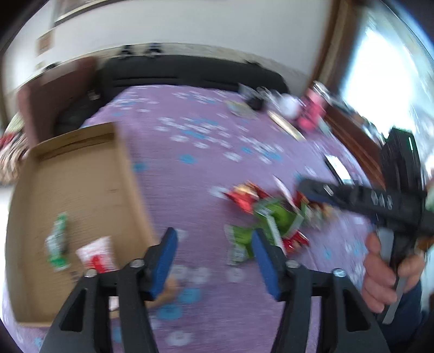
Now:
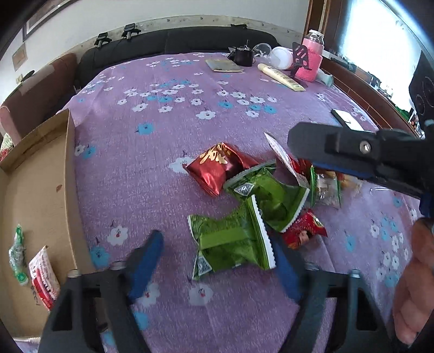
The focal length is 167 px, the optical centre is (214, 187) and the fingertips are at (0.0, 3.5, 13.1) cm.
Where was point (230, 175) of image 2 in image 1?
[255, 202]
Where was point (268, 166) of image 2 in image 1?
[278, 199]
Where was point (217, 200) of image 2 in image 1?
[245, 217]
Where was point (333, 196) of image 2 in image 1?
[317, 221]
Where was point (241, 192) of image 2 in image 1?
[261, 213]
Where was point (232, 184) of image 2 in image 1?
[255, 208]
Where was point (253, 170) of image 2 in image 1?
[269, 201]
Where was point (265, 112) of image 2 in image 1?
[275, 159]
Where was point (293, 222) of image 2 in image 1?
[291, 234]
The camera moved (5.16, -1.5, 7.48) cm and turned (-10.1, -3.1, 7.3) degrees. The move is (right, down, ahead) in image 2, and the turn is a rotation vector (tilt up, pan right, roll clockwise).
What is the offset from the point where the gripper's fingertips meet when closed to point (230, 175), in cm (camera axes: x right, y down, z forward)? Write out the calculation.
Match in image 1: (255, 202)
Lens distortion: small
With the camera's turn undone = (255, 202) rotated by (10.1, 3.1, -7.3) degrees = (265, 167)
Disparity in x = 265 - 230 = 35 px
Pixels from centre = 265 - 214 = 51 px
Depth = (focal length * move right - pixels from centre * move ahead) / disparity = (167 * 5.16 - 51 * 7.48) / 35 = (861.72 - 381.48) / 35 = 480.24 / 35 = 13.7 cm
Right of the camera = (x - centre x) * depth / focal length = (230 - 214) * 13.7 / 167 = 1.3 cm
Down from the camera = (y - centre y) * depth / focal length = (175 - 187) * 13.7 / 167 = -1.0 cm
From the fingertips = (right, down, depth) - fingertips = (1.3, -1.0, 13.7) - (0.0, 3.5, 13.1) = (1.3, -4.5, 0.6) cm
Between the fingers? no
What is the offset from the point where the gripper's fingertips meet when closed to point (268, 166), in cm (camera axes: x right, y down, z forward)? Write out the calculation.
Match in image 1: (278, 199)
Lens distortion: too large to triangulate
Depth by eye ≈ 13.5 cm
Right of the camera ≈ 4.5 cm
Down from the camera ≈ -1.8 cm
From the fingertips = (right, down, depth) - fingertips = (4.5, -1.8, 13.5) - (0.0, 3.5, 13.1) = (4.5, -5.3, 0.4) cm
Between the fingers? no
